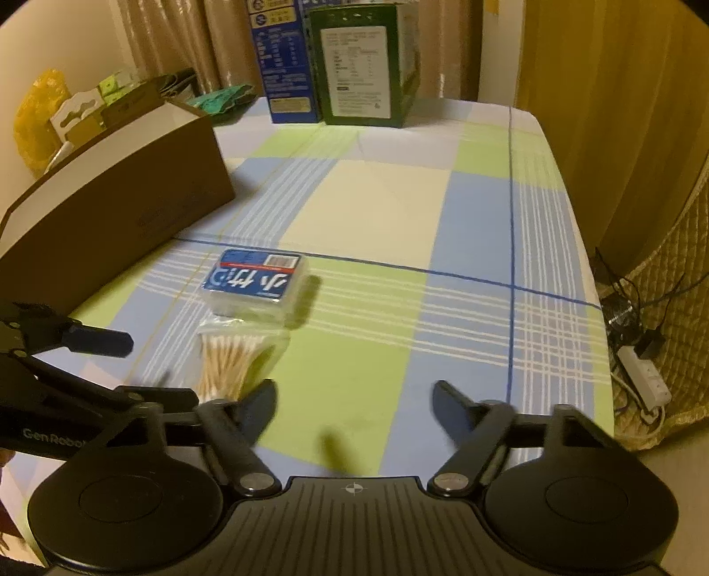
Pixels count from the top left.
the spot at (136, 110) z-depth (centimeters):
103.2
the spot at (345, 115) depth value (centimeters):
47.9
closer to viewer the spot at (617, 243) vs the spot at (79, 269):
spot at (79, 269)
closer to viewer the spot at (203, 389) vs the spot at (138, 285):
spot at (203, 389)
